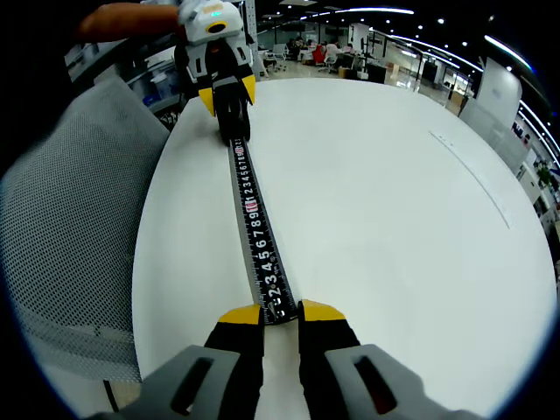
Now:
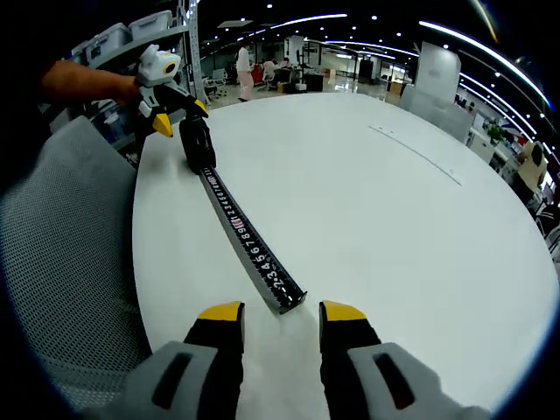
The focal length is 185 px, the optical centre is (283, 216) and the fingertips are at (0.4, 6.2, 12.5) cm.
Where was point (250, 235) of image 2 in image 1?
[261, 223]
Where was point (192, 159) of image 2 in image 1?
[224, 129]
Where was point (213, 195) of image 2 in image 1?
[235, 170]
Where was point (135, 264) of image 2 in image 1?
[139, 233]
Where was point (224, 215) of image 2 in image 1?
[239, 194]
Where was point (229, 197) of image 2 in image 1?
[252, 174]
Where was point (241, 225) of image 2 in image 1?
[255, 208]
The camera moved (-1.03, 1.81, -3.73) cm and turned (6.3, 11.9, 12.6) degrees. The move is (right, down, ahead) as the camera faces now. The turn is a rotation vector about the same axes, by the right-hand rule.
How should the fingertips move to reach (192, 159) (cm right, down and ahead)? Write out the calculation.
Same point in image 1: (224, 129)
Lens distortion: too large to triangulate
Depth ≈ 26.2 cm
Right of the camera ≈ -14.5 cm
Down from the camera ≈ -9.1 cm
Offset = (right, down, depth) - fingertips = (-14.5, -9.1, 26.2) - (0.4, 6.2, 12.5) = (-14.9, -15.3, 13.7) cm
Would closing now pinch that exact spot? no
